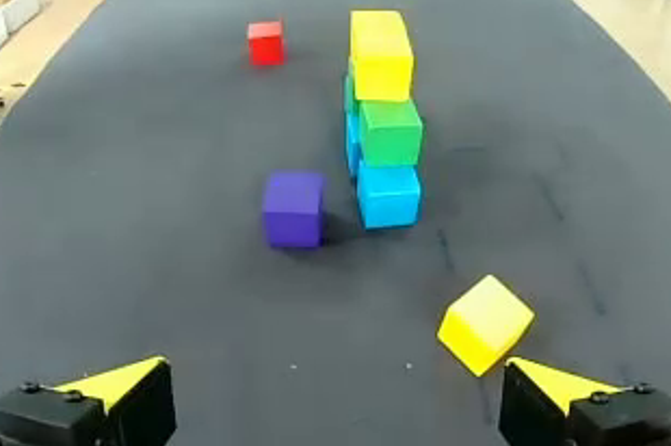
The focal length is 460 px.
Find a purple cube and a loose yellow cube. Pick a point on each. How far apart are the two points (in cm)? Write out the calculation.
Purple cube: pixel (293, 211), depth ~ 23.7 cm
Loose yellow cube: pixel (485, 321), depth ~ 19.2 cm
Gap across the image ~ 10.2 cm
Depth gap = 23.7 - 19.2 = 4.5 cm
Straight-line distance = sqrt(gap across the image**2 + depth gap**2) = sqrt(10.2**2 + 4.5**2) = 11.1 cm
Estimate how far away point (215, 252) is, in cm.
25.3
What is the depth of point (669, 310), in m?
0.227
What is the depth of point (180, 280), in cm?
23.9
